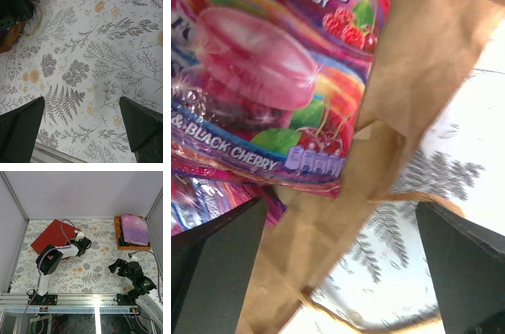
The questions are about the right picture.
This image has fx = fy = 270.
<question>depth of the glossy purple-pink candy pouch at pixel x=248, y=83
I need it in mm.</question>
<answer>110 mm</answer>
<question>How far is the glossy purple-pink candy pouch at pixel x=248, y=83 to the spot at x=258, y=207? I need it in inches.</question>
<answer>2.5 in</answer>
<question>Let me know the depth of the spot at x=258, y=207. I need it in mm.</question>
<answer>142 mm</answer>
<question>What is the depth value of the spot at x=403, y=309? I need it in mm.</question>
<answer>147 mm</answer>
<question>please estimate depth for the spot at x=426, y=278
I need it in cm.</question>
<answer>14.4 cm</answer>
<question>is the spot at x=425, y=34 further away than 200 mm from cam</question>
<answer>no</answer>
